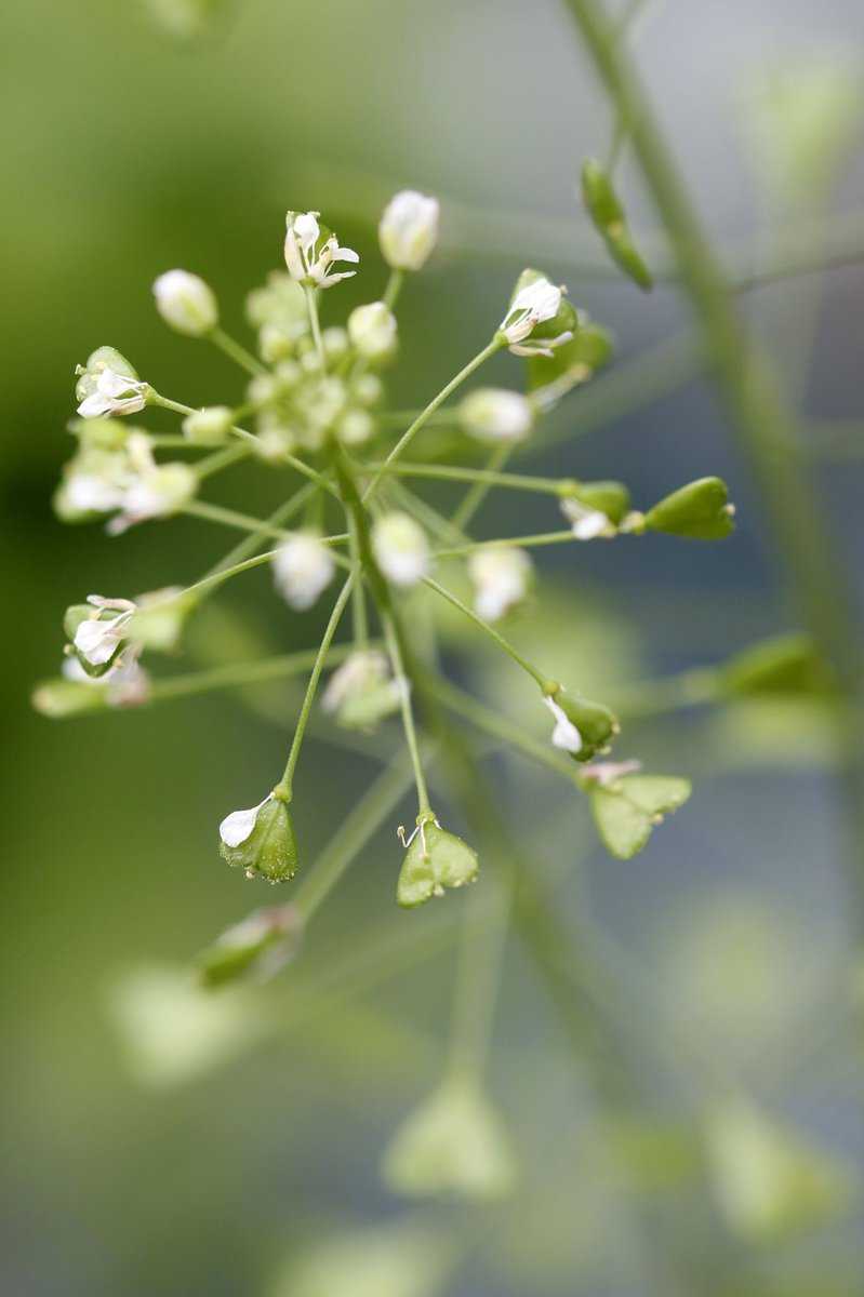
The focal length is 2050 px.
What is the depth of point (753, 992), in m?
0.127
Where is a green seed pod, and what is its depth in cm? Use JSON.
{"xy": [452, 1148], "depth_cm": 9.0}
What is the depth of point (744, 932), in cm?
13.2
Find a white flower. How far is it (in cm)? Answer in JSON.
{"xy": [409, 229], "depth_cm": 6.7}
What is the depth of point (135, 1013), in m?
0.107
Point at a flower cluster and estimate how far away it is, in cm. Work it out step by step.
Location: (369, 523)
Edge pixels: (176, 273), (623, 855)
Apparent span = √((623 - 176)² + (855 - 273)²) = 734 px
Real span ≈ 2.4 cm
Distance from the camera = focal length × real span / apparent span = 2050 × 2.4 / 734 = 6.7 cm
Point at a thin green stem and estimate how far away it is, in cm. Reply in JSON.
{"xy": [313, 681], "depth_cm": 6.3}
